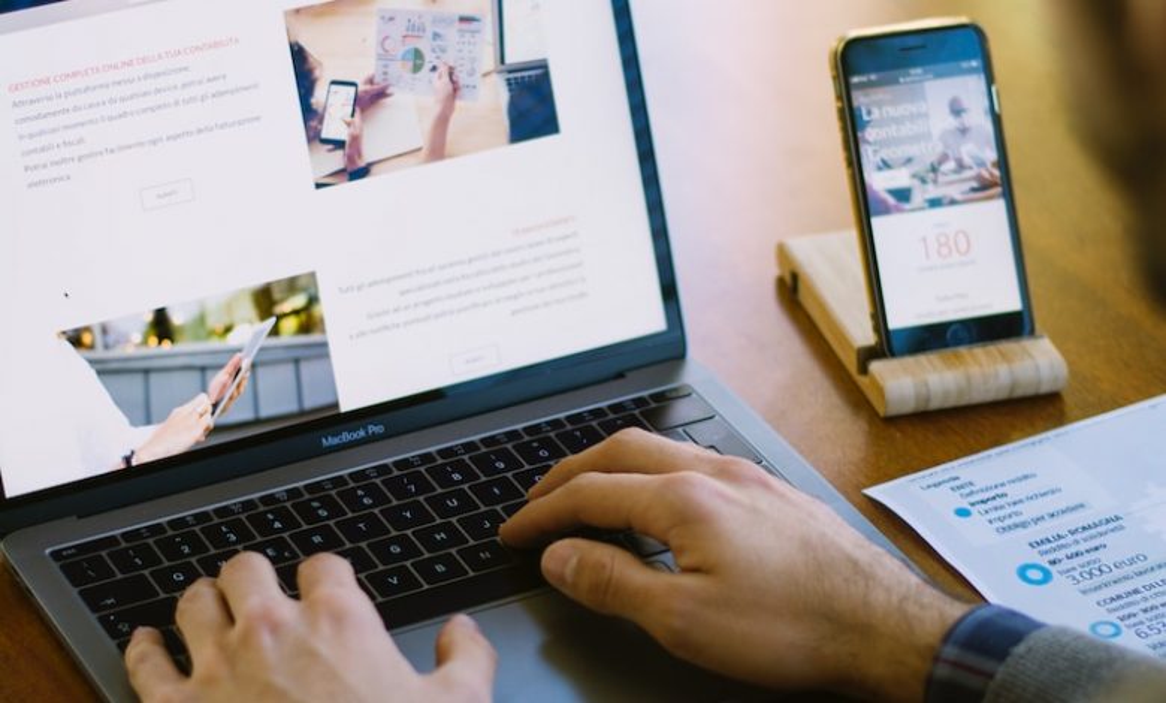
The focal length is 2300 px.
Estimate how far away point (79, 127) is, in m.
0.862
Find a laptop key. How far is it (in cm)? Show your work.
Location: (458, 596)
Edges: (381, 616), (538, 575)
Span in the image = sqrt((538 - 381)**2 + (616 - 575)**2) = 162 px
Physical span ~ 5.9 cm
Distance from the camera = focal length * physical span / span in the image = 2300 * 5.9 / 162 = 83.8 cm
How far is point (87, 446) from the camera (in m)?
0.874
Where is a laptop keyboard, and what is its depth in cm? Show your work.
Location: (378, 524)
Edges: (79, 596), (737, 440)
Span in the image = sqrt((737 - 79)**2 + (596 - 440)**2) = 676 px
Physical span ~ 25.4 cm
Distance from the camera = focal length * physical span / span in the image = 2300 * 25.4 / 676 = 86.4 cm
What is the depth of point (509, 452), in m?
0.904
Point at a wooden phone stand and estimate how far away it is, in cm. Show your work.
Location: (906, 376)
Edges: (778, 265), (1059, 391)
Span in the image = sqrt((1059 - 778)**2 + (391 - 265)**2) = 308 px
Physical span ~ 12.7 cm
Distance from the camera = focal length * physical span / span in the image = 2300 * 12.7 / 308 = 94.8 cm
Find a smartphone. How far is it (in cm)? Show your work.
Location: (930, 186)
Edges: (903, 27), (957, 344)
Span in the image = sqrt((957 - 903)**2 + (344 - 27)**2) = 322 px
Physical span ~ 13.3 cm
Distance from the camera = focal length * physical span / span in the image = 2300 * 13.3 / 322 = 95.0 cm
